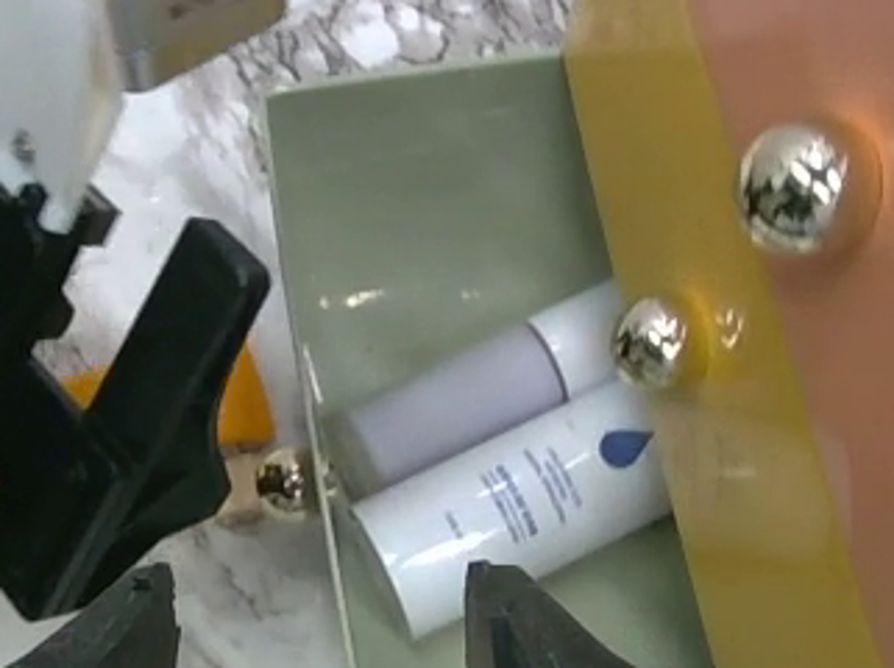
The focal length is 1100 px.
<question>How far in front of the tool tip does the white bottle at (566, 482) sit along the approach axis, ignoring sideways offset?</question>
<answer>Around 4.4 in to go.</answer>
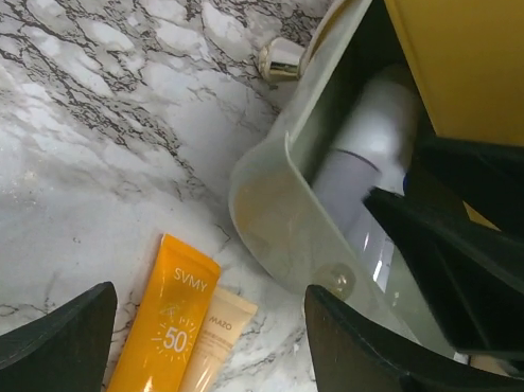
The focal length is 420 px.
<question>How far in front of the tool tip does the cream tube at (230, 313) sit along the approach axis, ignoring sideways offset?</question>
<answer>Around 1.6 in to go.</answer>
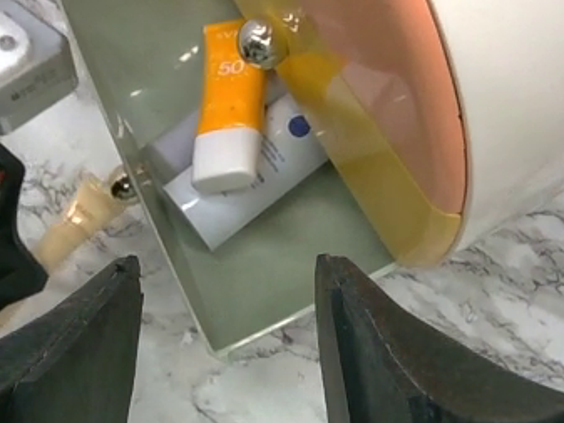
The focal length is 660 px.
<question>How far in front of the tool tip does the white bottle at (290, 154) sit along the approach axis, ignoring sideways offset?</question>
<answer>Around 6.1 in to go.</answer>
